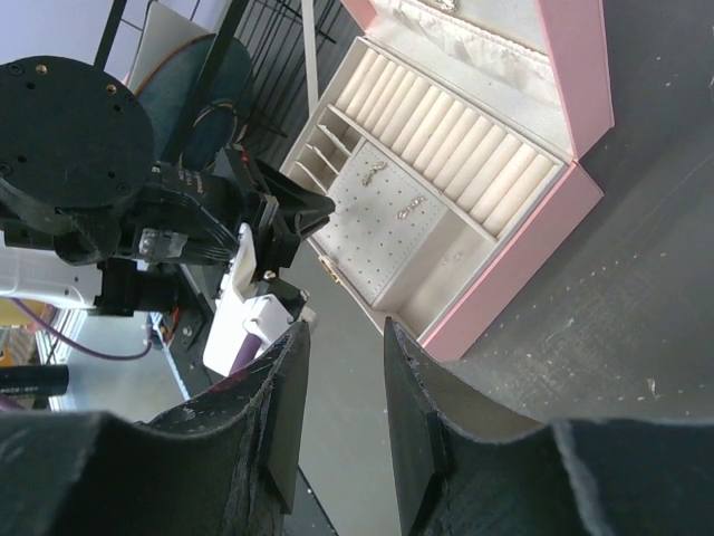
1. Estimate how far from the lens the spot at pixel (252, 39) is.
60.4 centimeters
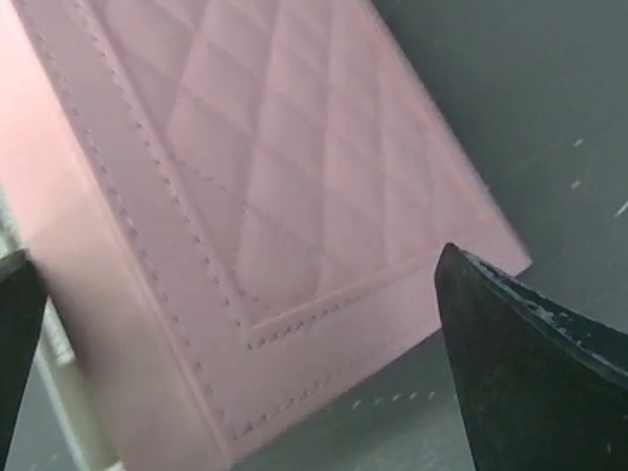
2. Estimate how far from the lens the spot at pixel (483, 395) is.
12.8 centimeters
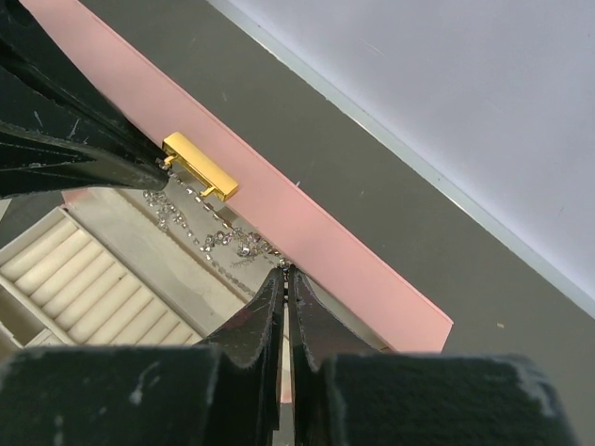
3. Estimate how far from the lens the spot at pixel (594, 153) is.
34.6 centimeters
